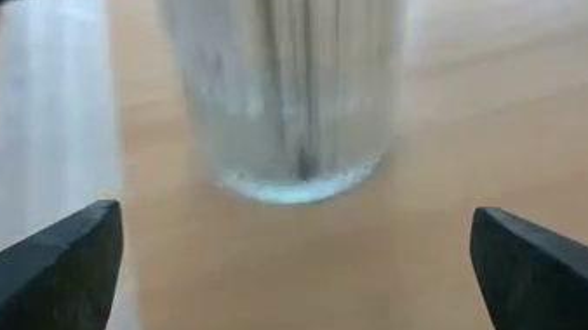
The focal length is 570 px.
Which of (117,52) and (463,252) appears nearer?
(463,252)

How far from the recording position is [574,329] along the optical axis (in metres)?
0.083

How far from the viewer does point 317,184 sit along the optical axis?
160mm

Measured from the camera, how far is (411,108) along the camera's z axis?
19.1 centimetres

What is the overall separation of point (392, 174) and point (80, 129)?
0.343ft

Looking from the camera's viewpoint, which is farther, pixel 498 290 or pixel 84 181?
pixel 84 181

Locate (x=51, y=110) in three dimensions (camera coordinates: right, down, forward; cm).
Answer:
(-8.7, -2.0, 19.5)

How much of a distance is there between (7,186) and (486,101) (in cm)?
15.7

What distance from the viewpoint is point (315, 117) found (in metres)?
0.140

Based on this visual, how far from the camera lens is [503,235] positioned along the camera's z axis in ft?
0.326

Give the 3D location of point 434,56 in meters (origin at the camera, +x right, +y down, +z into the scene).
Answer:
(0.051, -0.040, 0.209)

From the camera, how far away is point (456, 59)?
20.7cm

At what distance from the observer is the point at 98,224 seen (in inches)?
3.59

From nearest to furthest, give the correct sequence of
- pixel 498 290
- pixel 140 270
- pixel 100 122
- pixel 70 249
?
pixel 70 249, pixel 498 290, pixel 140 270, pixel 100 122

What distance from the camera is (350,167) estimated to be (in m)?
0.162

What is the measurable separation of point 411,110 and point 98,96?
0.363ft
